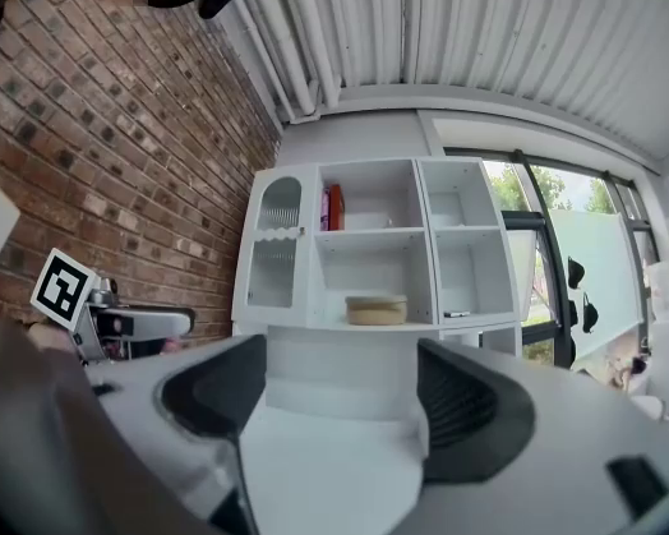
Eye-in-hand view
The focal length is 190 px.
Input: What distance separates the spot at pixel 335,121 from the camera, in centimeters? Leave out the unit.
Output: 120.1
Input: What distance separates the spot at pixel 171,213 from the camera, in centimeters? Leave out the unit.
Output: 51.8
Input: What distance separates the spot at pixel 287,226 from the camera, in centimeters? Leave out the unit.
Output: 69.9
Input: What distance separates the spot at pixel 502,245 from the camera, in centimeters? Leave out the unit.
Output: 53.7
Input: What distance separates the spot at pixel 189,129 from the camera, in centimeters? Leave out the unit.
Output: 51.1
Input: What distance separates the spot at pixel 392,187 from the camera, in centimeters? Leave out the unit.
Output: 83.9
